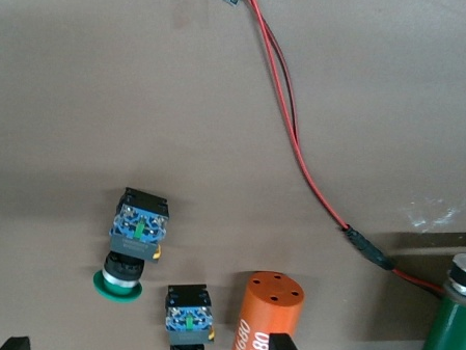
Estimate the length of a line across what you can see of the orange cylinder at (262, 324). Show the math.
Physical size ≈ 4.1 cm
Opposite edges: (239, 318), (291, 333)
Size in the image = √((291 - 239)² + (333 - 318)²) = 54 px
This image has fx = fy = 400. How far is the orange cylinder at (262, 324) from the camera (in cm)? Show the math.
Depth = focal length · physical size / size in the image = 400 · 4.1 / 54 = 30.4 cm
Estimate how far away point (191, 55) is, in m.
0.258
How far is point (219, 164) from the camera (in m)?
0.291
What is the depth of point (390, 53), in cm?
26.4
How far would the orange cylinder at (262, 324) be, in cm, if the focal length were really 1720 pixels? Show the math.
Depth = focal length · physical size / size in the image = 1720 · 4.1 / 54 = 130.6 cm
